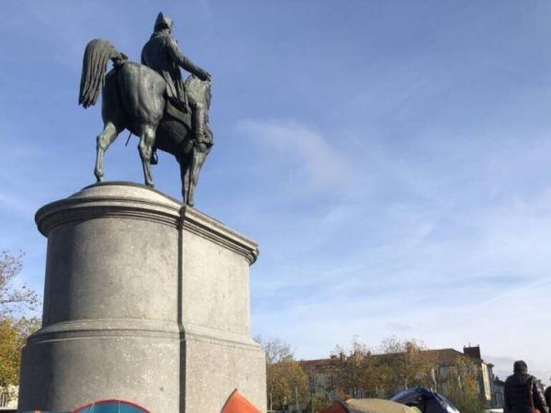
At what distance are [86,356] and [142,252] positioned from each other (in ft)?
4.05

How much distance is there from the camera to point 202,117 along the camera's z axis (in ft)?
29.0

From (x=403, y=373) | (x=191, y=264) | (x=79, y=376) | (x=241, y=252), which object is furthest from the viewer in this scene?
(x=403, y=373)

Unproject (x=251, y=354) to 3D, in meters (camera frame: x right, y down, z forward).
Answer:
(-0.31, 1.90, 7.90)

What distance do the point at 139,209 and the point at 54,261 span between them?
106cm

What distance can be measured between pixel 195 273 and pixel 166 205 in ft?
2.88

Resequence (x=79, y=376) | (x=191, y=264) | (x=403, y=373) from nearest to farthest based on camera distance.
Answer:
(x=79, y=376) < (x=191, y=264) < (x=403, y=373)

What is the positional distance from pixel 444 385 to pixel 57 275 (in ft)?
185

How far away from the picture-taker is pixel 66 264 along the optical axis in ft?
21.6

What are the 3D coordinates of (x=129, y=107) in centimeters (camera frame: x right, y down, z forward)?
(-184, -124, 778)

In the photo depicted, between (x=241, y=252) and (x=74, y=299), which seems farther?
(x=241, y=252)

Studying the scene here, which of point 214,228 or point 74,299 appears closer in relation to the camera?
point 74,299

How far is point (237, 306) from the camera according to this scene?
806cm

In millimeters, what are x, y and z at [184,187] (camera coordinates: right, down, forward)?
(-1314, -271, 8908)

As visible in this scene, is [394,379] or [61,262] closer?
[61,262]

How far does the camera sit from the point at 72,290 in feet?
21.1

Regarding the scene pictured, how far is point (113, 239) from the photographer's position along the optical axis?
21.6 ft

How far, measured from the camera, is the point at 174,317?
265 inches

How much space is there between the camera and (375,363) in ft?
261

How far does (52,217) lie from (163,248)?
124 centimetres

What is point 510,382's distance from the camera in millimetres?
8436

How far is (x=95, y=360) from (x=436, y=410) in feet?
20.3

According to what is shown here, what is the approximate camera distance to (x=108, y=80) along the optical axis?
7.97 meters
